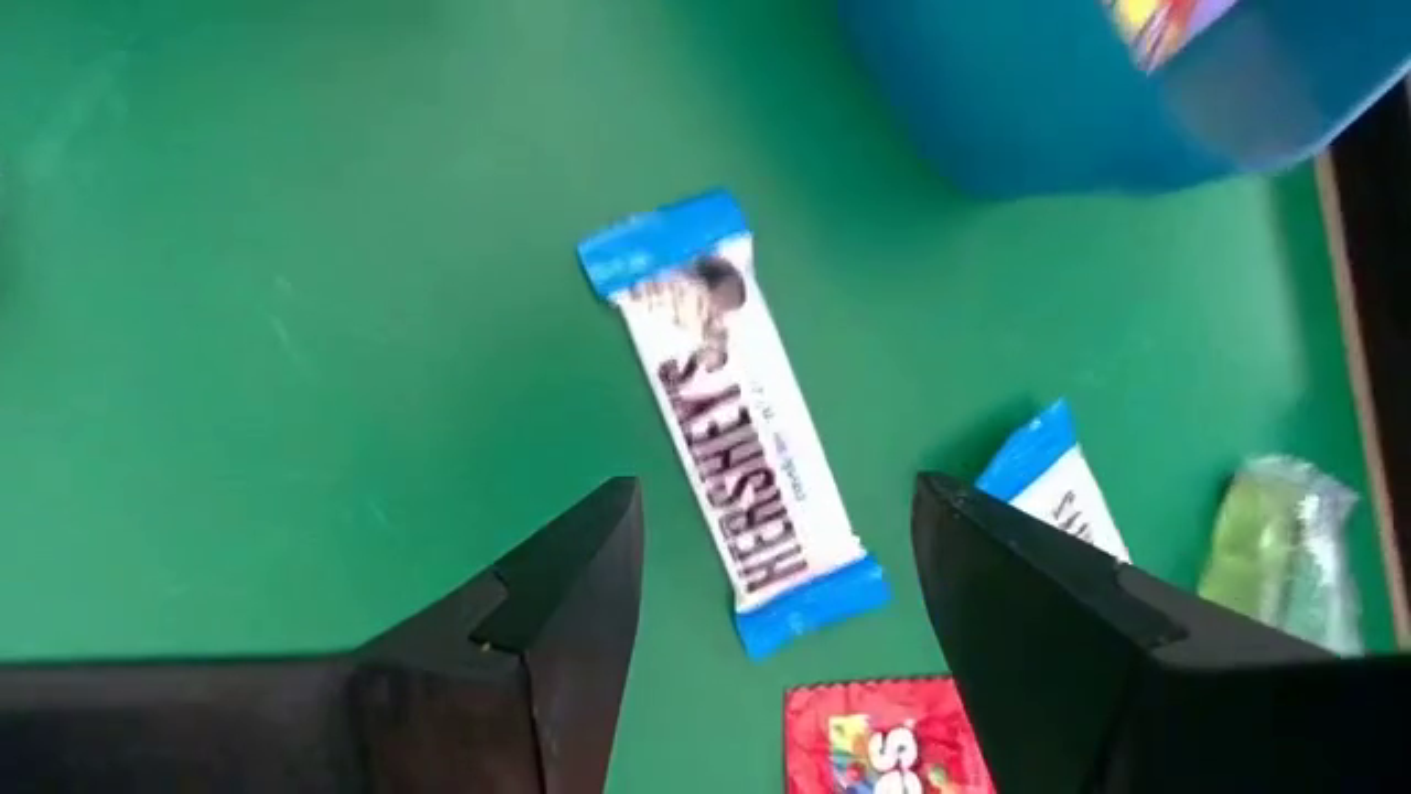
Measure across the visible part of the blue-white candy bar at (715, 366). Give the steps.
Real size ≈ 9.4 cm
Endpoints: (650, 212), (825, 623)
Size in pixels = √((825 - 650)² + (623 - 212)²) = 447 px
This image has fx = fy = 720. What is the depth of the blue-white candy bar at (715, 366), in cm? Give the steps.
Depth = focal length × real size / size in pixels = 720 × 9.4 / 447 = 15.1 cm
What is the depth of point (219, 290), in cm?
13.1
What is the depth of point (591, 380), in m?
0.14
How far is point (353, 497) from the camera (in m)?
0.14
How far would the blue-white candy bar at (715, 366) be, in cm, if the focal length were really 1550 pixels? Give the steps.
Depth = focal length × real size / size in pixels = 1550 × 9.4 / 447 = 32.6 cm
